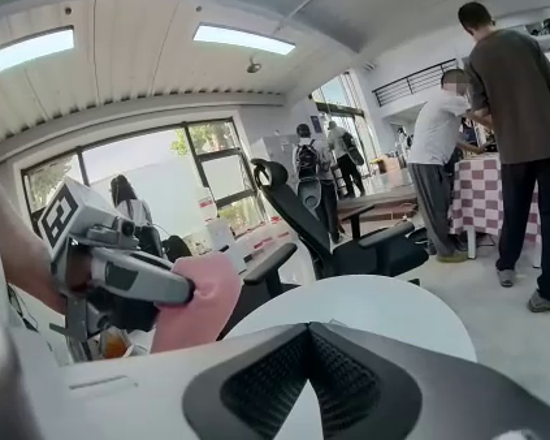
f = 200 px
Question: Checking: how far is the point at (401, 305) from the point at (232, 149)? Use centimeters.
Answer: 384.6 cm

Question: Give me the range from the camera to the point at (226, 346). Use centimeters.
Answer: 7.7 cm

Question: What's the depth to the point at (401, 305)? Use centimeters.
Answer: 32.0 cm

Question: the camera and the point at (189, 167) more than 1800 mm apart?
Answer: yes

